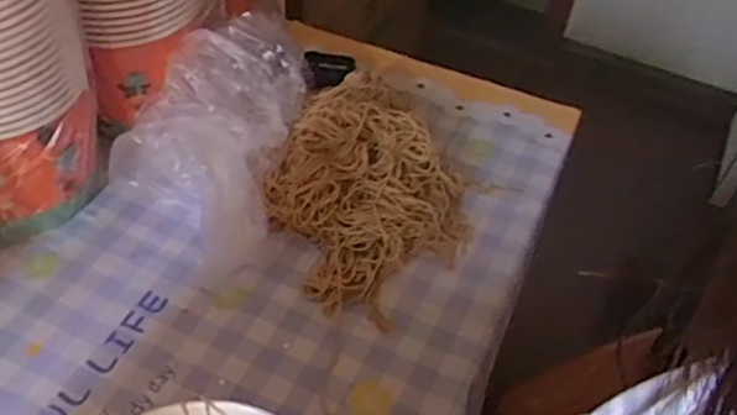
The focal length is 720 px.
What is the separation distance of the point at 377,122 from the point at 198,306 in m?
0.247

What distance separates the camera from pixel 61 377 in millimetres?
589

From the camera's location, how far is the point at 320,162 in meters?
0.701

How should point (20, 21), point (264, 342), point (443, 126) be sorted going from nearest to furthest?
point (20, 21), point (264, 342), point (443, 126)

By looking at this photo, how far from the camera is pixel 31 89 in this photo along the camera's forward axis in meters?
0.575

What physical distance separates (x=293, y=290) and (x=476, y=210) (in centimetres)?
22.0

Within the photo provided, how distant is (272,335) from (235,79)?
255 mm

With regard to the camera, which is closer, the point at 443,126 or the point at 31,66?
the point at 31,66

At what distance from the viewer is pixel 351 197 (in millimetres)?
688

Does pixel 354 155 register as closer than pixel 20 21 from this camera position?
No

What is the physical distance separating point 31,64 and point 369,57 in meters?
0.470

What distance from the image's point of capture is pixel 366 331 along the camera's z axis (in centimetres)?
63.5

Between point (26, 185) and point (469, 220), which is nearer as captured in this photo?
point (26, 185)

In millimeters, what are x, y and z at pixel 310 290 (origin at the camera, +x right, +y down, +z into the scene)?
(-52, 76, 654)

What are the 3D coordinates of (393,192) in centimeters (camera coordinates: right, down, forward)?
(2.4, -1.5, 69.7)

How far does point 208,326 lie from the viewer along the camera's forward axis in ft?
2.067

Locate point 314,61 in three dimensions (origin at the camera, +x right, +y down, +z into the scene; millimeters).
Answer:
(-66, -181, 890)

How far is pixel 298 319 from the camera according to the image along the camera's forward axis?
2.090 feet

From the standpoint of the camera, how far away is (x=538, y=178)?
2.643 feet

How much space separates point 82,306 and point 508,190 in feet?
1.463

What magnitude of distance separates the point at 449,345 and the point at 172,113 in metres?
0.346

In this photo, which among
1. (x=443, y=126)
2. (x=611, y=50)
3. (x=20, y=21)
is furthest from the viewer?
(x=611, y=50)

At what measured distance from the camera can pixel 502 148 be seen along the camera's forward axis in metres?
0.843
